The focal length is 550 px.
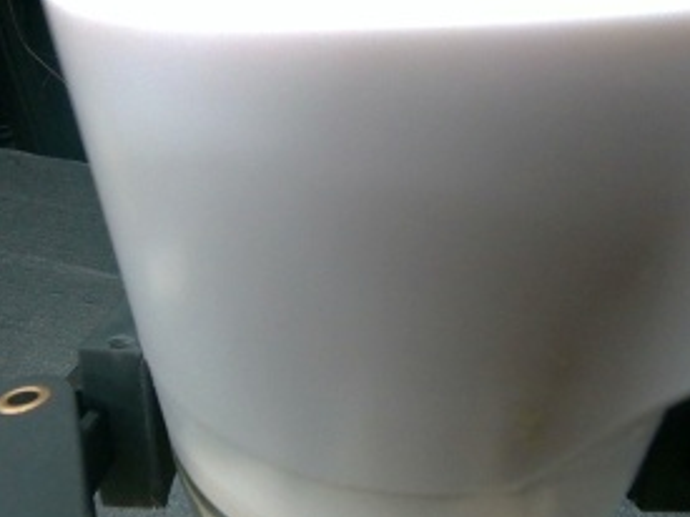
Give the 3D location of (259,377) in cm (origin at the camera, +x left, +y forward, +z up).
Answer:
(0.8, 5.4, -1.2)

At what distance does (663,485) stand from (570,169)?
6.1 cm

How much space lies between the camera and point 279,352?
51 mm

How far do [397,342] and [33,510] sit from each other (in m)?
0.039

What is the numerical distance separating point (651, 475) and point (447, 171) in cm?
6.3

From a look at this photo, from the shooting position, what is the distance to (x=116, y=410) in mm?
75

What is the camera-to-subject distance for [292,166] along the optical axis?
0.041 metres

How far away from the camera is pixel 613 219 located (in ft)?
0.140

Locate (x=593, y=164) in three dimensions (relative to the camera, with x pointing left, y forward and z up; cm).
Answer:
(-1.8, 4.0, 0.7)

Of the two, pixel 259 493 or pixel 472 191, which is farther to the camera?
pixel 259 493

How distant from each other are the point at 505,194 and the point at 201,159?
0.024 metres

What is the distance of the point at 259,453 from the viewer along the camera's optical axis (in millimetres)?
61

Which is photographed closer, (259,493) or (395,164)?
(395,164)

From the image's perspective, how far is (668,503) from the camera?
0.079m

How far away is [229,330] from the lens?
0.052 m

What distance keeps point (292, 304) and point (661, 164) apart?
31 mm

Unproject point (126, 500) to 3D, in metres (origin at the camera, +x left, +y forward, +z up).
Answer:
(0.032, 0.079, -0.036)

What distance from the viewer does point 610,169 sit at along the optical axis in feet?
0.133

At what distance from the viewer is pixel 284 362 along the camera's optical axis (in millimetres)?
52
